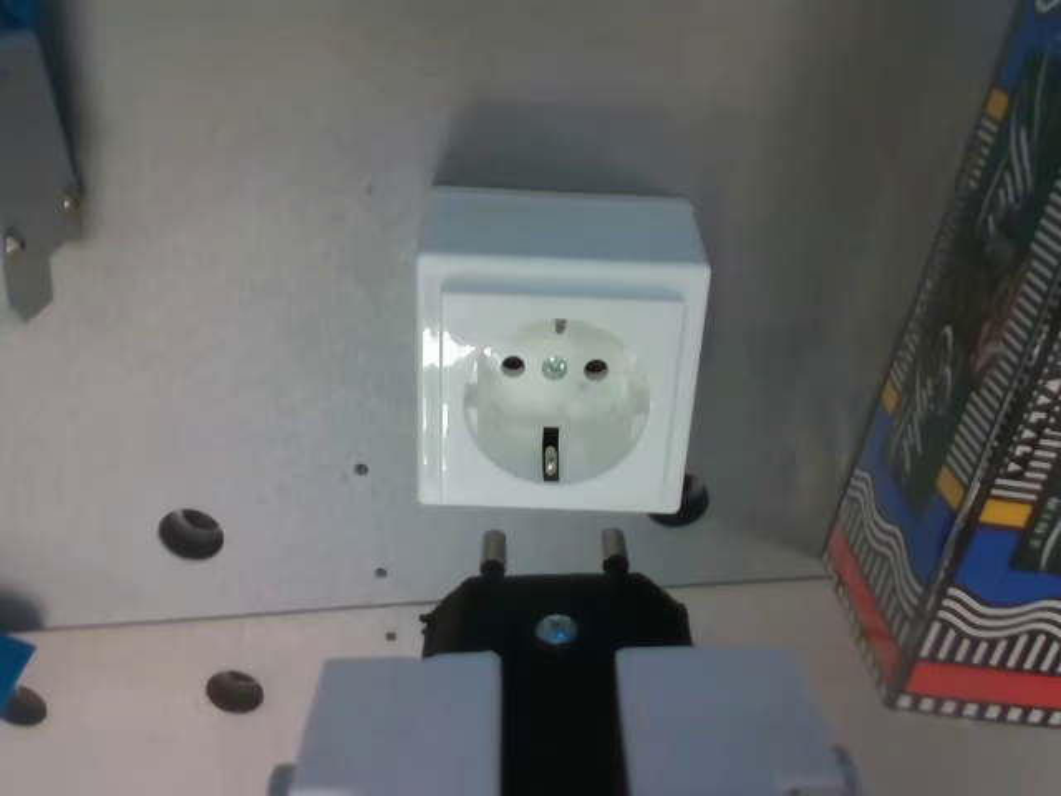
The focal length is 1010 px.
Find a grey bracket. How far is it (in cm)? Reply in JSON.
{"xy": [37, 181], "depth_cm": 22.0}
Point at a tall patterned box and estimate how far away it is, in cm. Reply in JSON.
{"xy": [978, 465], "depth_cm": 21.3}
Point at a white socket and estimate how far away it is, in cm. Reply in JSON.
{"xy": [562, 350], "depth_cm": 22.6}
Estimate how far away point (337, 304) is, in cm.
25.7
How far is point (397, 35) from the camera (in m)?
0.227
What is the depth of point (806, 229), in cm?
24.9
